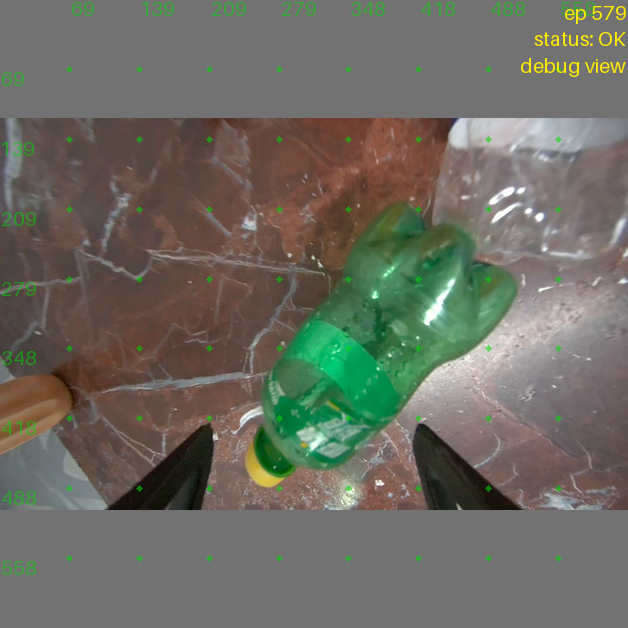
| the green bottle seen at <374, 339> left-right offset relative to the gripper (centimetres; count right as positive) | +2 |
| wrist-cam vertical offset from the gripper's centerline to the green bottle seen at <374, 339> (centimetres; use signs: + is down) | -4 |
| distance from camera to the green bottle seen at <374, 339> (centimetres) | 8 |
